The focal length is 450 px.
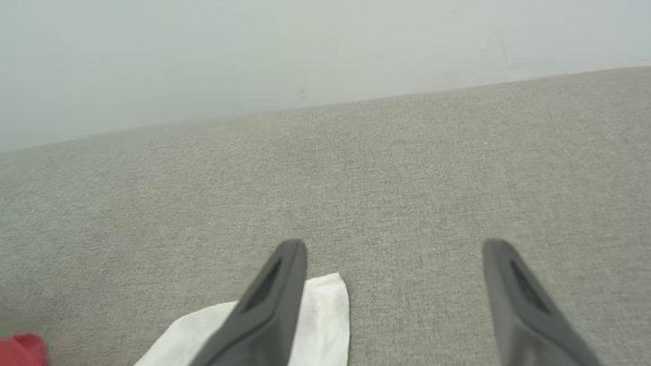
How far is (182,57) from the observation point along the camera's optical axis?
61.9 centimetres

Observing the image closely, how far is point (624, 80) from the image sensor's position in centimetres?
38.7

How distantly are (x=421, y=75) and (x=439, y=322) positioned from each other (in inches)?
17.20

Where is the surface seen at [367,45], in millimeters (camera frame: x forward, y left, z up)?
(580, -54, 173)

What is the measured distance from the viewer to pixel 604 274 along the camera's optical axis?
21.9 centimetres

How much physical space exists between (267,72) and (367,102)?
0.698 ft

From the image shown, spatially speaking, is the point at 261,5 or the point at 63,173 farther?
the point at 261,5

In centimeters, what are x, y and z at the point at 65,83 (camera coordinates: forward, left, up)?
(66.0, 34.5, 13.1)

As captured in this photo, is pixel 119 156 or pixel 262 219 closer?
pixel 262 219

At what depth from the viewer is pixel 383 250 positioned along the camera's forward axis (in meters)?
0.266

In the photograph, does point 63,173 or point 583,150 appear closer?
point 583,150

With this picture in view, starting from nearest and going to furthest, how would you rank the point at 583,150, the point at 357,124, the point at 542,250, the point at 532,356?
the point at 532,356
the point at 542,250
the point at 583,150
the point at 357,124

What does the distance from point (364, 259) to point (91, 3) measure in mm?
516

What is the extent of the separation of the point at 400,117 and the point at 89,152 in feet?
1.004

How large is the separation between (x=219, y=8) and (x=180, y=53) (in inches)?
3.22

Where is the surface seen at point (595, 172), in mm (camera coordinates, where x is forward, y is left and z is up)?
(285, -184, 9)

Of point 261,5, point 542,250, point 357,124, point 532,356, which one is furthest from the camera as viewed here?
point 261,5

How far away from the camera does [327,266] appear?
265mm

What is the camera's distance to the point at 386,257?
26.0cm

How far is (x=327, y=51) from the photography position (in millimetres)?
593

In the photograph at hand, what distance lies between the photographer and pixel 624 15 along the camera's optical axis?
518 millimetres

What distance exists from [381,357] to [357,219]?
10.2 cm

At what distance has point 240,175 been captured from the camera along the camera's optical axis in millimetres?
367
